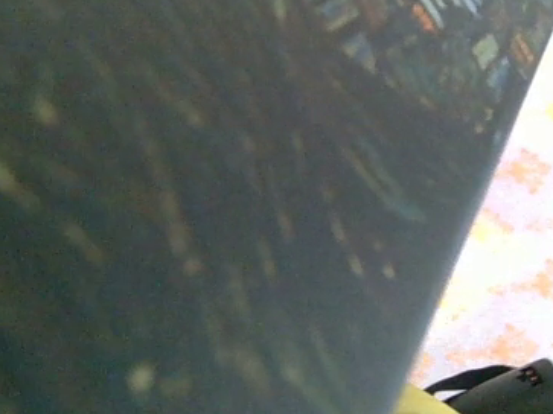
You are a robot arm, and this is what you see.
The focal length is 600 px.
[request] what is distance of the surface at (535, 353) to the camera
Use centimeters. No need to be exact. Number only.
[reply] 71
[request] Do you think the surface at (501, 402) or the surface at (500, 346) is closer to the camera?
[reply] surface at (501, 402)
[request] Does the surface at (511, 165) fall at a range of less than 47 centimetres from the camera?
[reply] no
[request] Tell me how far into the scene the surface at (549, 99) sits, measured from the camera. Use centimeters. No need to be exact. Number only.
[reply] 77
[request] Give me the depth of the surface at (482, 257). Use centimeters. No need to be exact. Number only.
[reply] 74
